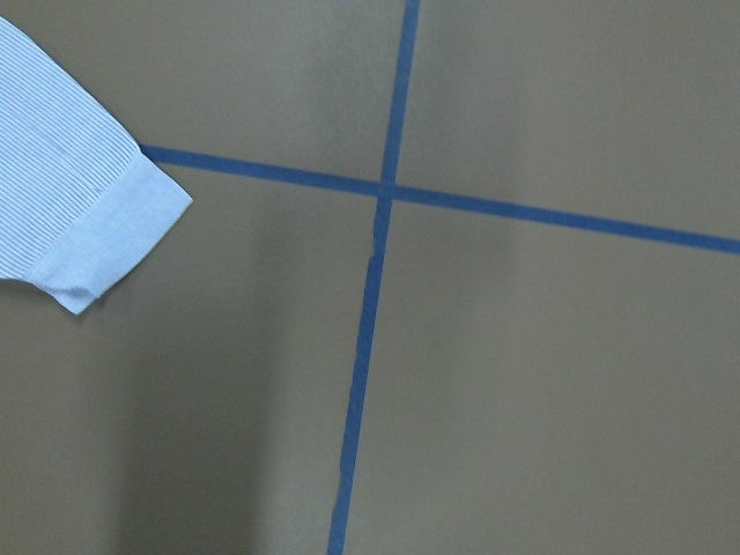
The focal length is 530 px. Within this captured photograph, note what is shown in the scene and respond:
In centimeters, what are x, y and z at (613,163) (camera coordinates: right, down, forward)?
(16.8, -7.8, 37.0)

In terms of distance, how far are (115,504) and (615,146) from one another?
403mm

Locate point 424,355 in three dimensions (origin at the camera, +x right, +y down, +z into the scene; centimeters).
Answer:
(3.5, 5.2, 35.0)

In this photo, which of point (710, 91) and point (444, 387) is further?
point (710, 91)

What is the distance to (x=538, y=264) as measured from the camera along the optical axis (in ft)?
1.183

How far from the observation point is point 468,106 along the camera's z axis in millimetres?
365

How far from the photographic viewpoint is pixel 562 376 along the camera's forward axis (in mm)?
356

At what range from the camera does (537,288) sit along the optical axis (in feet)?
1.179

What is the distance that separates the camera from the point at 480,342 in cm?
35.4

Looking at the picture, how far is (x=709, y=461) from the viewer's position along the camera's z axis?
35.9 centimetres

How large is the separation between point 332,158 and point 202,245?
4.01 inches

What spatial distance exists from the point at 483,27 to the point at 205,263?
24.9cm

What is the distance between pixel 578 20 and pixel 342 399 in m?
0.309

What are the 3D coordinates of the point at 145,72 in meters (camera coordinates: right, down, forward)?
(-0.149, -0.134, 0.351)

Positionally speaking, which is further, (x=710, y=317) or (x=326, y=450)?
(x=710, y=317)

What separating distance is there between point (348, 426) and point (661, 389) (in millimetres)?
212

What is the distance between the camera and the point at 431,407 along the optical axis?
34.8cm

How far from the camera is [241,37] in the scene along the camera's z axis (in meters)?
0.357

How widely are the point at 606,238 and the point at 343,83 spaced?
20.7cm

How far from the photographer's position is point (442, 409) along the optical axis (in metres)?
0.348

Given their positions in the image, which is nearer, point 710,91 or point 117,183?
point 117,183
